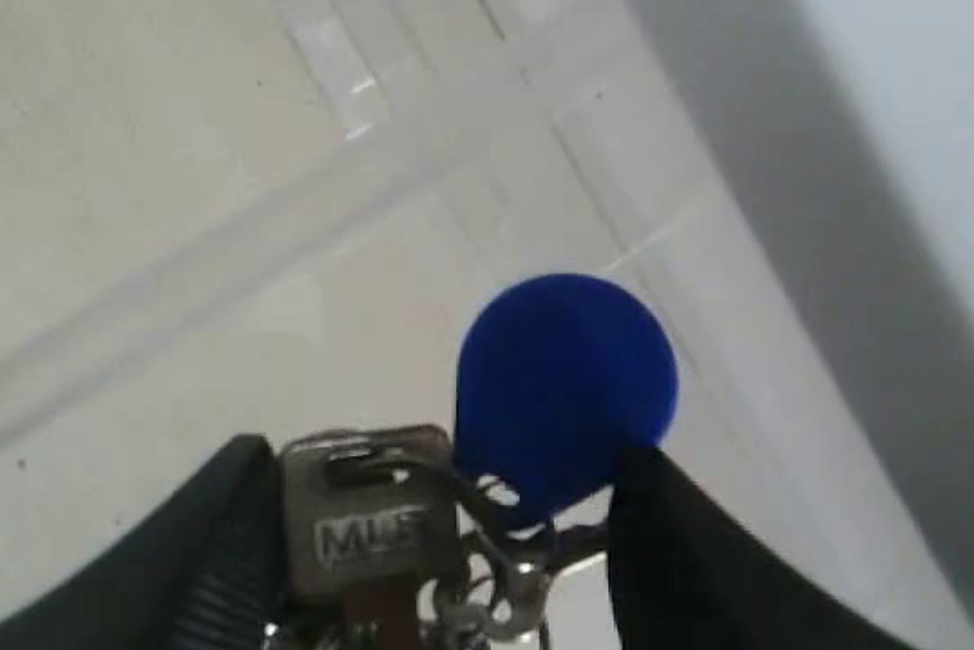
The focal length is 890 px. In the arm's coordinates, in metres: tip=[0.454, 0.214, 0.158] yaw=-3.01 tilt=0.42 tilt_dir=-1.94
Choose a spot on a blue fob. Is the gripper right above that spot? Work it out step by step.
Blue fob: at (567, 382)
Going straight down, the gripper lands at: (455, 501)
Error right in the picture ~ 0.014 m
Error up in the picture ~ 0.016 m
Picture right, in the arm's axes = (cos(yaw), sin(yaw)) = (cos(-3.01), sin(-3.01)) = (-0.991, -0.131)
Picture up, in the arm's axes = (-sin(yaw), cos(yaw)) = (0.131, -0.991)
Move = error right * picture right + error up * picture up = 0.014 * (-0.991, -0.131) + 0.016 * (0.131, -0.991) = (-0.012, -0.018) m
Target = tip + move = (0.454, 0.214) + (-0.012, -0.018) = (0.442, 0.196) m
Distance to move = sqrt((-0.012)**2 + (-0.018)**2) = 0.022 m
Lined up (within 0.02 m)? 0.022 >= 0.02, so no
